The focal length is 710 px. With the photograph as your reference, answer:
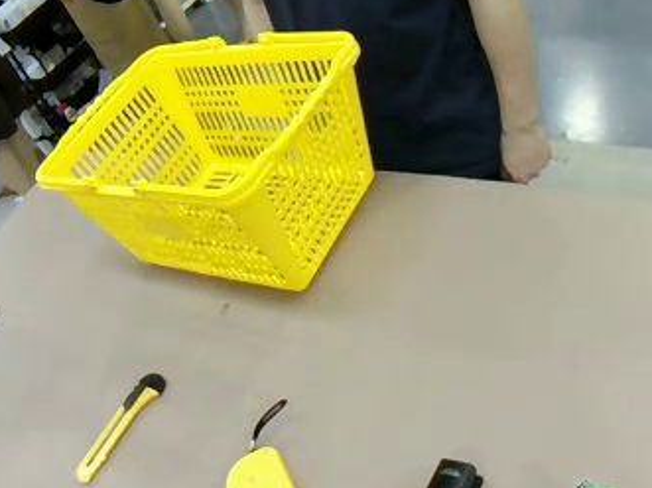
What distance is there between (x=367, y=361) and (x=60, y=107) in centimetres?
307.2

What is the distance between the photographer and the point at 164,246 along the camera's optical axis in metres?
0.81

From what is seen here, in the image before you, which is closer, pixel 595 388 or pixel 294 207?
pixel 595 388

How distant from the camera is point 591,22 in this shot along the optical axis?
2588 millimetres

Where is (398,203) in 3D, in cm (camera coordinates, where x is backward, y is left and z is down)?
(-82.3, -8.4, -4.7)

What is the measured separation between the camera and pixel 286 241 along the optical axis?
71.8 centimetres

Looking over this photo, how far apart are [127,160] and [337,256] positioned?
32.1 centimetres

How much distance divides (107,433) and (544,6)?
8.624 ft

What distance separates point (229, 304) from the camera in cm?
81.6

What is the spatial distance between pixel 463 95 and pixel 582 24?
1.91 meters

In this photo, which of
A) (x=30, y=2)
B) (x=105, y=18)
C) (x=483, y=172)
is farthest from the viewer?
(x=30, y=2)

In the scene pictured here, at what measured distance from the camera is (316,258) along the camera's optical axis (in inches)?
30.33

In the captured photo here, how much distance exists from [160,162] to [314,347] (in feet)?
1.26

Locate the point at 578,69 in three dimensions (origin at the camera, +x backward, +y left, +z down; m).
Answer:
(-2.417, -0.900, -0.640)

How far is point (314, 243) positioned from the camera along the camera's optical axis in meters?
0.77

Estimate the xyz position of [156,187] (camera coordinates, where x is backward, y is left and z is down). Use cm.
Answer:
(-67.5, 16.4, -5.5)

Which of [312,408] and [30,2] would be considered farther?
[30,2]

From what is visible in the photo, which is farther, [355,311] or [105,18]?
[105,18]

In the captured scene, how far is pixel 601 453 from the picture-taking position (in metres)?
0.53

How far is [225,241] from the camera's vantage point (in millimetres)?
730

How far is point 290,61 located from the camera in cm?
80.5

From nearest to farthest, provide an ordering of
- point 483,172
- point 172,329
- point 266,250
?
point 266,250
point 172,329
point 483,172

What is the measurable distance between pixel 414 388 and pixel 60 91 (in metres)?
3.14
